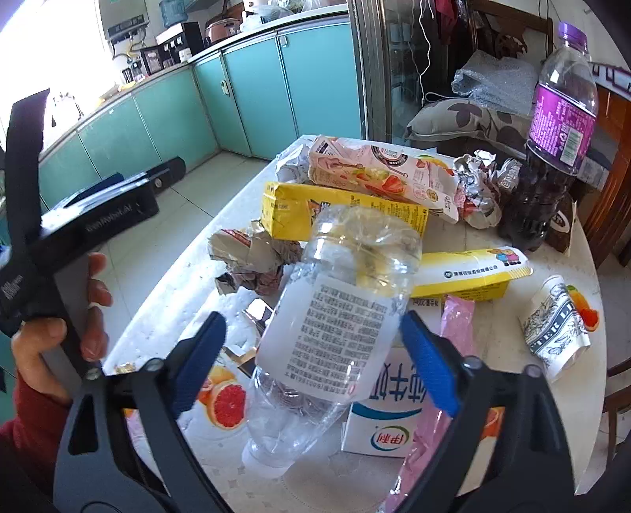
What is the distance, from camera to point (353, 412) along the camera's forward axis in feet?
0.370

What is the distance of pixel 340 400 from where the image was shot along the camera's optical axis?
0.287ft

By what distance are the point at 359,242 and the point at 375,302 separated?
1.00 inches

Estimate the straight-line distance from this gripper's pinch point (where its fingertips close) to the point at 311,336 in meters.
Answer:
0.038

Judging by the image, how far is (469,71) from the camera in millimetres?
422

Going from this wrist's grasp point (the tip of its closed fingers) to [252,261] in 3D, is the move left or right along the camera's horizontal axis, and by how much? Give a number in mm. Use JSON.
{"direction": "left", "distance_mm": 48}

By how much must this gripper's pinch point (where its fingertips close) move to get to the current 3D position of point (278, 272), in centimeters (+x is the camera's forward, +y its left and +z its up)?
(6.8, 3.1, 1.6)

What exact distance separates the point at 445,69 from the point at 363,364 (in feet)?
3.297

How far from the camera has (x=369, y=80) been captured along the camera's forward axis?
1.391 ft

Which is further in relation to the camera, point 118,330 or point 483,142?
point 118,330

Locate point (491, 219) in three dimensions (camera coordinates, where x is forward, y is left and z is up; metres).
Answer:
(0.207, -0.188, 0.030)

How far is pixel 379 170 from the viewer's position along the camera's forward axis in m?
0.202

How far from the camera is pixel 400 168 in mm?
232

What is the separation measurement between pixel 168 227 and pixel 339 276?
1253 millimetres

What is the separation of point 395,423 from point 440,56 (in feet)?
3.345

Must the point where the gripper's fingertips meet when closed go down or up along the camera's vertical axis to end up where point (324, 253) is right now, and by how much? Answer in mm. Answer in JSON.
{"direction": "up", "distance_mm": 34}

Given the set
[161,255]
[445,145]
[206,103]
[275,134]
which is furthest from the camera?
[206,103]

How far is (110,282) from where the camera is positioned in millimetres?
905

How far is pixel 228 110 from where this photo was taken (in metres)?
1.178

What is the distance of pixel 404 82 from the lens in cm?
50.1

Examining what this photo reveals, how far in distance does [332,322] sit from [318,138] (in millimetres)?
165

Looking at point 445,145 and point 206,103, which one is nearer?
point 445,145

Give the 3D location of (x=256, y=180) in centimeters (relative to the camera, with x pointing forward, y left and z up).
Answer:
(35.1, 8.7, 10.1)

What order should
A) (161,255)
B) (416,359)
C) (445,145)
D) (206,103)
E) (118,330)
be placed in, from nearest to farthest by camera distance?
(416,359) < (445,145) < (118,330) < (161,255) < (206,103)

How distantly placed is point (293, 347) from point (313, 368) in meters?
0.012

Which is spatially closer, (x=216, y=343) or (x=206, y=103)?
(x=216, y=343)

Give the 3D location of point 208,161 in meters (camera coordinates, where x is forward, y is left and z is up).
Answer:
(1.513, 0.737, 0.597)
